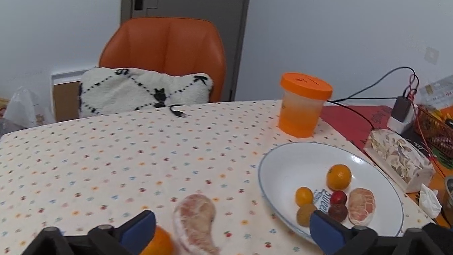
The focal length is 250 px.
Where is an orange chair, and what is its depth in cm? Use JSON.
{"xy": [166, 53], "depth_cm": 88.9}
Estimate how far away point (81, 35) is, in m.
1.244
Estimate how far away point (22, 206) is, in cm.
23.7
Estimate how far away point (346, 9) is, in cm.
92.5
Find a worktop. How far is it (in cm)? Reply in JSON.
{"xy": [85, 164], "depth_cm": 33.0}
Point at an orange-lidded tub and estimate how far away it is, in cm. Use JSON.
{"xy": [303, 104], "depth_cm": 44.6}
